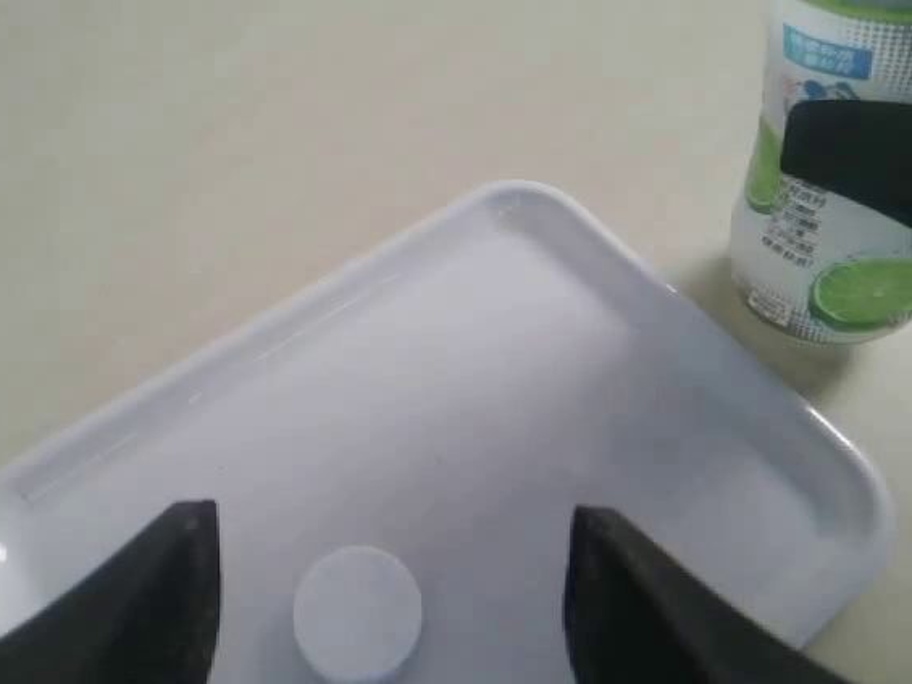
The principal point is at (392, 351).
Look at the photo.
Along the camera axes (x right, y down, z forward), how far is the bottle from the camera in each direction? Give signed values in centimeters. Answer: (13.2, -3.3, 24.7)
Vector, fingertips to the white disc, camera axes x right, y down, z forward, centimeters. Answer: (-1.2, 4.4, 12.7)
